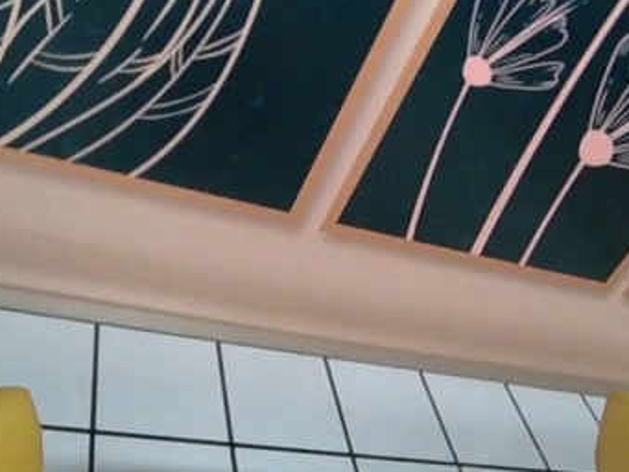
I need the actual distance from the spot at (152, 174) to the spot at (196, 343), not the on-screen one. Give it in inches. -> About 5.8 inches.
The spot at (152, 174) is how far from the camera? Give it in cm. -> It's about 55.0 centimeters away.
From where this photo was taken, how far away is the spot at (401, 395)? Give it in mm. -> It's about 661 millimeters away.
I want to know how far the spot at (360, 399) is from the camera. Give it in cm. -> 63.5 centimeters, roughly.
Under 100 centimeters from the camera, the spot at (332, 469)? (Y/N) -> Y.
